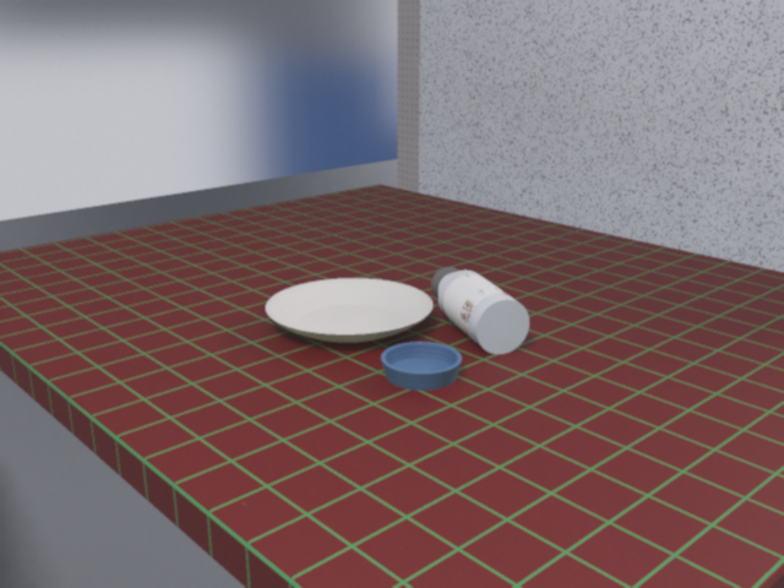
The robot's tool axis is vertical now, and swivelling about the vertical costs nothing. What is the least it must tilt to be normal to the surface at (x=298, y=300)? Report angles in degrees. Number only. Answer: 32
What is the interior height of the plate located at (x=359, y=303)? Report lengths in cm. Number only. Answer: 1.6
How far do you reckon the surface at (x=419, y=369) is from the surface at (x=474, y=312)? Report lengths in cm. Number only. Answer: 6.5
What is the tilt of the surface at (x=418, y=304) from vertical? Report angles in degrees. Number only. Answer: 54
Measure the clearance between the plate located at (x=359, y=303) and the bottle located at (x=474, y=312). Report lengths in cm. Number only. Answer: 0.5
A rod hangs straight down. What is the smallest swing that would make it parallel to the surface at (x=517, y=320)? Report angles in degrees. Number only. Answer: 0
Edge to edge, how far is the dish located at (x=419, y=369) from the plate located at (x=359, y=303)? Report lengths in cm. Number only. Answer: 1.8
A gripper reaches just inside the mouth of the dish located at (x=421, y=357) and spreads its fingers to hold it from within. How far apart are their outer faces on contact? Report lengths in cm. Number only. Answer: 5.2
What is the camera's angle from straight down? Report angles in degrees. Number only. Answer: 71
